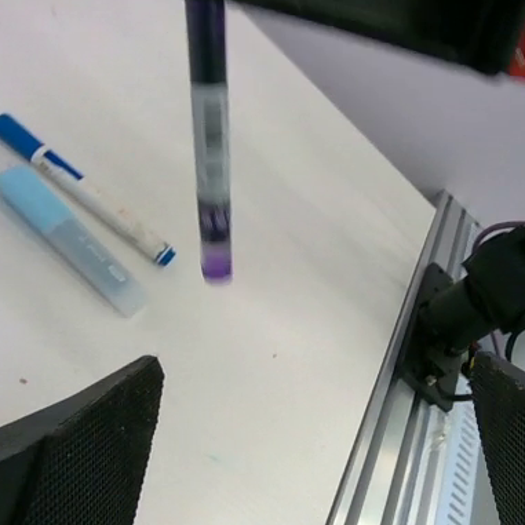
- the purple pen at (x=206, y=13) lateral offset: 2.3 cm to the left
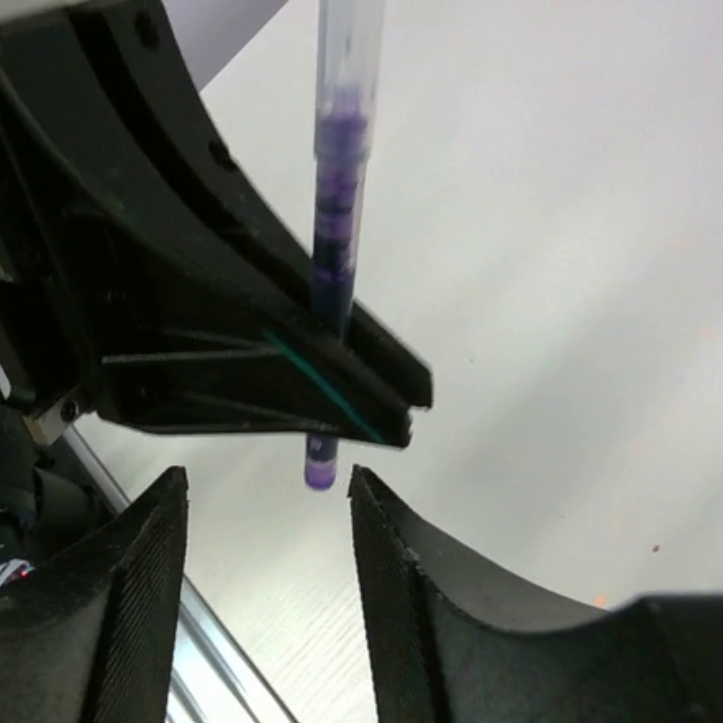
- the pen at (x=350, y=23) lateral offset: 1.4 cm to the right
